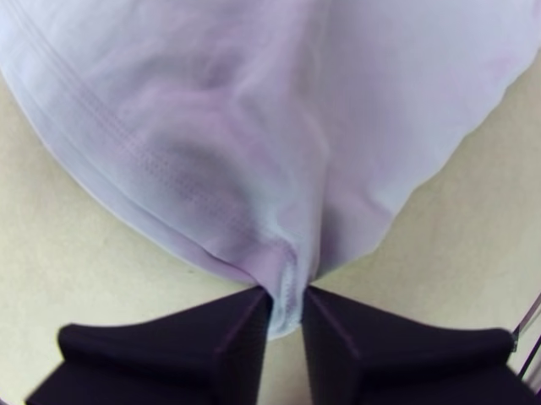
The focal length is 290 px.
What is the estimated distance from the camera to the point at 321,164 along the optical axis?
4.30 inches

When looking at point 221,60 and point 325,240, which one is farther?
point 325,240

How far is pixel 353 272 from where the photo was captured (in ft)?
0.411

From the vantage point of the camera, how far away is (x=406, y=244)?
0.128 m

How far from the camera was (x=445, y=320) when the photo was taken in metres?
0.148

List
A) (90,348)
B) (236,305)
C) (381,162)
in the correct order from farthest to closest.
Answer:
1. (381,162)
2. (236,305)
3. (90,348)

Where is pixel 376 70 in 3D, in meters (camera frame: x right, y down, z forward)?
(0.045, -0.058, 0.111)

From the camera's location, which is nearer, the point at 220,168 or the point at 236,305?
the point at 236,305

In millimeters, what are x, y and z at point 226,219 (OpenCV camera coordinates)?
(-16, 6, 107)

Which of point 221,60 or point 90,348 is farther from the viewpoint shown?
point 221,60

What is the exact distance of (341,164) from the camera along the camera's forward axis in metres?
0.115

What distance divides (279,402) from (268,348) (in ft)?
0.147

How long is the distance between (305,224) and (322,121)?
40 millimetres

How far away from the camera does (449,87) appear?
118 mm

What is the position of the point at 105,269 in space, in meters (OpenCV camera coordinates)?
(-0.067, 0.026, 0.102)

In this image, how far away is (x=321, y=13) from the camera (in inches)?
3.82

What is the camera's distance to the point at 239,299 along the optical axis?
8.2 cm

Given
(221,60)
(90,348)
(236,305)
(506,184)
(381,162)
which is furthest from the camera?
(506,184)

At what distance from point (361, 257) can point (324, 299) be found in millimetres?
53

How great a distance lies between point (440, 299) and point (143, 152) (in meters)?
0.169

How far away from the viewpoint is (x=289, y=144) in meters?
0.102

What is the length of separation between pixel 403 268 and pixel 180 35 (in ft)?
0.469
